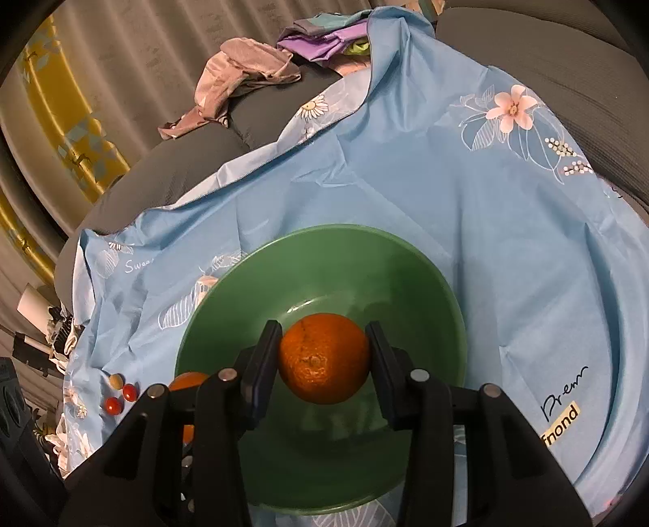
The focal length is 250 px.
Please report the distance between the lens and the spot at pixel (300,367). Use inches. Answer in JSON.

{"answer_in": 3.5}

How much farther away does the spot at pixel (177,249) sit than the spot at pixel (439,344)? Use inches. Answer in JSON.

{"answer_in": 12.5}

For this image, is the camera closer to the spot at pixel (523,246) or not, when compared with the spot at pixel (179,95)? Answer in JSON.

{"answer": true}

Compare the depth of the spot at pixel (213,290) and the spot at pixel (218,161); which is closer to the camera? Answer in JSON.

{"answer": "spot at pixel (213,290)"}

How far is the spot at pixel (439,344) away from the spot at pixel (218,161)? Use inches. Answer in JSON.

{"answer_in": 21.0}

